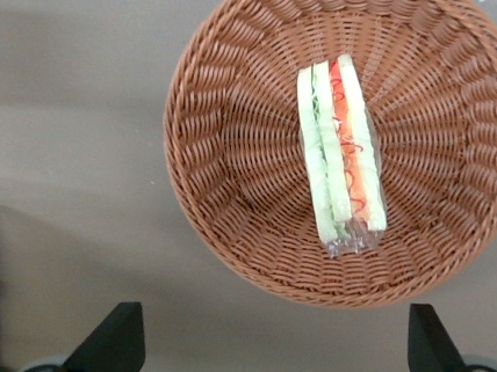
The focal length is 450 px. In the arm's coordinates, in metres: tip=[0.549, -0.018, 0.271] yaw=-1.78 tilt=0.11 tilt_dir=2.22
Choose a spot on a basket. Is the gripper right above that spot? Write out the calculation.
Basket: at (229, 172)
Going straight down, the gripper lands at: (310, 185)
Offset right in the image ≈ -0.083 m
Offset up in the image ≈ -0.018 m (as if seen from straight overhead; perspective puts the point's pixel above the landing spot)
Image right, in the arm's axes = (cos(yaw), sin(yaw)) = (cos(-1.78), sin(-1.78)) = (-0.208, -0.978)
Image up, in the arm's axes = (-sin(yaw), cos(yaw)) = (0.978, -0.208)
Move = offset right · image right + offset up · image up = -0.083 · (-0.208, -0.978) + (-0.018) · (0.978, -0.208) = (0.000, 0.085) m
Goal = tip + move = (0.549, -0.018) + (0.000, 0.085) = (0.549, 0.067) m
Distance to move = √(0.000² + 0.085²) = 0.085 m
Lined up (within 0.02 m)? 0.085 ≥ 0.02, so no
